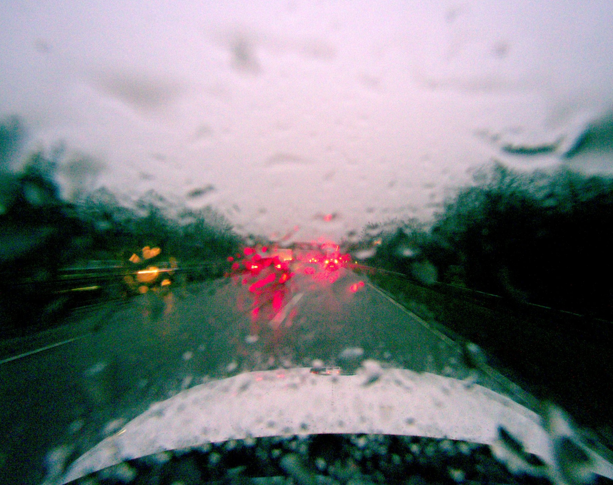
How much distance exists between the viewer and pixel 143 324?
6996 mm

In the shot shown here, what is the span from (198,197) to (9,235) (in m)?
23.5

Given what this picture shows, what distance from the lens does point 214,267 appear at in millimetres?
23374

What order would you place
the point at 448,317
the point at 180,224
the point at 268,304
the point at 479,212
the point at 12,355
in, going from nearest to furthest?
the point at 12,355, the point at 448,317, the point at 268,304, the point at 479,212, the point at 180,224

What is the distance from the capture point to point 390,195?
21069 millimetres

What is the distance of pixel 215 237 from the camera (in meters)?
23.5

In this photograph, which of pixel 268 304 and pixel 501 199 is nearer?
pixel 268 304

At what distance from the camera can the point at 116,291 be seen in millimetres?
13221

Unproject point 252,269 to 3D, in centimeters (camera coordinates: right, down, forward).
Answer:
(-274, 139, 1517)

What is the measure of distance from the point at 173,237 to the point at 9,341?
17.3 m

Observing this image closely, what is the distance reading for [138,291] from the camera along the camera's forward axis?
14.2 meters

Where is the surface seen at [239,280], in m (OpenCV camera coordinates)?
(-3.42, 1.95, 15.31)

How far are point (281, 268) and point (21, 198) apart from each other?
32.9 metres

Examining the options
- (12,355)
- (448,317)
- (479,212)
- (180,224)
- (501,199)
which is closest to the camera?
(12,355)

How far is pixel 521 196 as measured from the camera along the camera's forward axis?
1880 centimetres

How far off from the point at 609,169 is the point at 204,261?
80.5ft

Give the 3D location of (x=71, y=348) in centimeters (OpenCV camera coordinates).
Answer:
(-402, 180, 528)

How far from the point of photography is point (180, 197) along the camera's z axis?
2264 cm

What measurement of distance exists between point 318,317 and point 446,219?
18.3 meters

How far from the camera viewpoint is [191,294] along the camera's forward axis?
22.0m

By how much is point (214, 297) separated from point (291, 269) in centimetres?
1047

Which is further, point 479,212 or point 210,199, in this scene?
point 210,199
